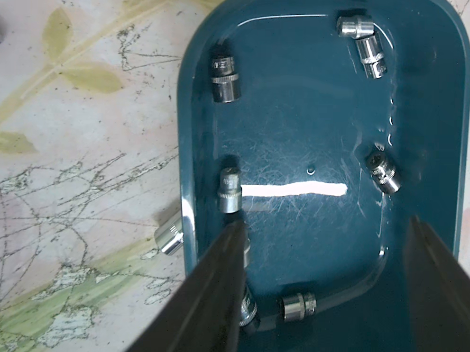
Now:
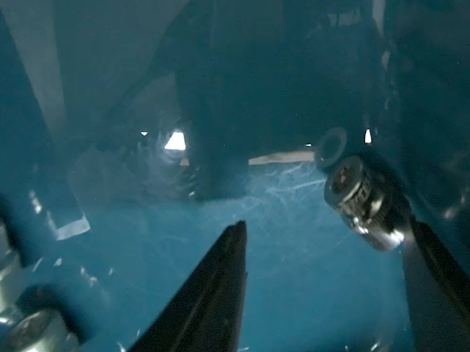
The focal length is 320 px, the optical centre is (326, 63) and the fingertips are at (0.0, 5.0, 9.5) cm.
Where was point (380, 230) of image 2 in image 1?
[391, 182]
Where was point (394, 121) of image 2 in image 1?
[399, 136]
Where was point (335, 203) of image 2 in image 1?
[374, 170]
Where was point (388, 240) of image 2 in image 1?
[393, 187]
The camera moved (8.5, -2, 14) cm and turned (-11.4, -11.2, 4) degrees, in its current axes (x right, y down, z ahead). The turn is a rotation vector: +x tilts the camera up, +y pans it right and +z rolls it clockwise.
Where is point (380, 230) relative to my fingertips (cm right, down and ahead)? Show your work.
In image 1: (391, 182)
Lens distortion: small
Corrected for the turn = (391, 182) rotated by (11.4, 11.2, -4) degrees = (461, 112)
Disparity in y = 112 - 230 = -118 px
Pixels from centre = 112 - 63 = 49 px
Depth = (focal length × move down - pixels from centre × move ahead) / disparity = (320 × (-2) - 49 × 14) / (-118) = (-640 - 686) / (-118) = -1326 / (-118) = 11.2 cm
Right of the camera ≈ 1.9 cm
Down from the camera ≈ 5.6 cm
Offset = (right, down, depth) - fingertips = (1.9, 5.6, 11.2) - (0.0, 5.0, 9.5) = (1.9, 0.6, 1.7) cm
Between the fingers? maybe
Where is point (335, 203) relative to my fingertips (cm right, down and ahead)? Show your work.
In image 1: (374, 170)
Lens distortion: small
Corrected for the turn = (374, 170) rotated by (11.4, 11.2, -4) degrees = (443, 100)
Disparity in x = 443 - 335 = 108 px
Pixels from centre = 443 - 326 = 117 px
Depth = (focal length × move right - pixels from centre × move ahead) / disparity = (320 × 8.5 - 117 × 14) / 108 = (2720 - 1638) / 108 = 1082 / 108 = 10.0 cm
Right of the camera ≈ 0.3 cm
Down from the camera ≈ 4.1 cm
Offset = (right, down, depth) - fingertips = (0.3, 4.1, 10.0) - (0.0, 5.0, 9.5) = (0.3, -0.9, 0.5) cm
Between the fingers? maybe
